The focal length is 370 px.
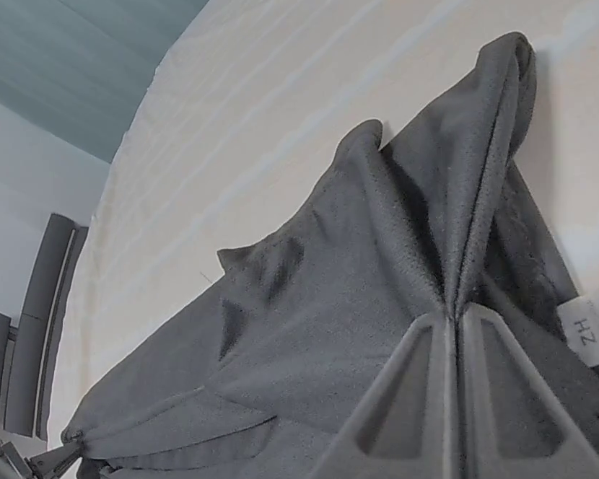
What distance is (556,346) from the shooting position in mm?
91

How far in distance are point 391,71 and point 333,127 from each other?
0.051 m

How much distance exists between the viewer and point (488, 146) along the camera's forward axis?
110 millimetres

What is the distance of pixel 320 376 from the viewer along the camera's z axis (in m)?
0.160

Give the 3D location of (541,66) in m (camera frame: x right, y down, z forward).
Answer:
(0.094, -0.066, 0.115)

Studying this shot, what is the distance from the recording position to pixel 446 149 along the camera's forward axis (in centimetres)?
12.7

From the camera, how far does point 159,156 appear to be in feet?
2.083

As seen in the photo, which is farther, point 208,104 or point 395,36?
point 208,104

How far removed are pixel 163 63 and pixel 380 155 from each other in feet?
4.714

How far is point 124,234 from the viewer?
64.7 cm

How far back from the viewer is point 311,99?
0.870ft

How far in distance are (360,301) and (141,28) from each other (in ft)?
6.335

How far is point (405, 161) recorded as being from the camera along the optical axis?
147 mm

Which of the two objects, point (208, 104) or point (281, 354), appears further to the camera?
point (208, 104)

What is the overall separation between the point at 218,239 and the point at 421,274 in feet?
0.732

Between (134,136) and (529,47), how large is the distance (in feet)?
3.554

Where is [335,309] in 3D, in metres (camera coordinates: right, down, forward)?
(0.014, 0.030, 0.169)

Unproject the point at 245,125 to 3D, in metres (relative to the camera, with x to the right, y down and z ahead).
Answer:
(-0.055, -0.103, 0.356)

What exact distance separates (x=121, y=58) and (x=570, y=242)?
2151mm

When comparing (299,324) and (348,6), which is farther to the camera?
(348,6)

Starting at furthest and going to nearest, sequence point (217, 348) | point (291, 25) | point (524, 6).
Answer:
point (291, 25) > point (217, 348) > point (524, 6)

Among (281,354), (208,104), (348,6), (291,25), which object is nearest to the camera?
(281,354)

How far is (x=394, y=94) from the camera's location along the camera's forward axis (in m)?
0.189
